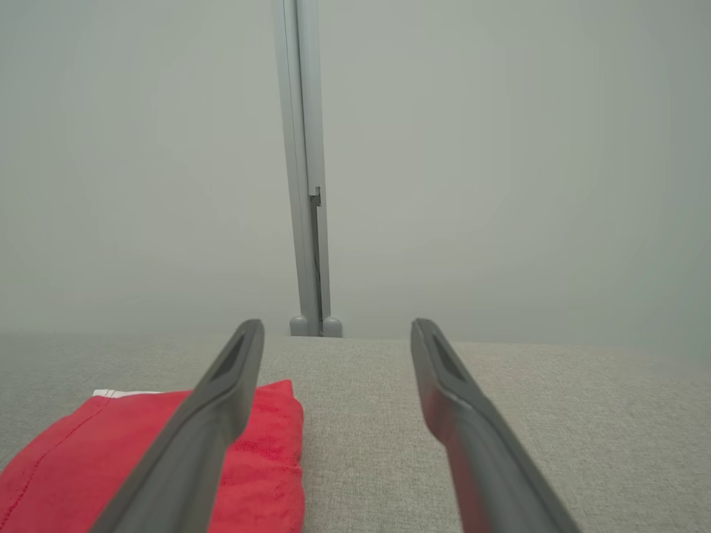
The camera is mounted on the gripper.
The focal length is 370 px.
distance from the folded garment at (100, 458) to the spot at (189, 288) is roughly 61 cm
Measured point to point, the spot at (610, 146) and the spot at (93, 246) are 98 cm apart.
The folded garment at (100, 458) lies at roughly 19 cm from the camera.
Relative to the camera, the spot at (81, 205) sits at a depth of 72 cm.
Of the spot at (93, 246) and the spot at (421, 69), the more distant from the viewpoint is the spot at (93, 246).
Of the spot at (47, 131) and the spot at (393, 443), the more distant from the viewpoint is the spot at (47, 131).
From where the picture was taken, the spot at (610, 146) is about 61 cm away.
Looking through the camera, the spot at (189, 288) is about 76 cm away.
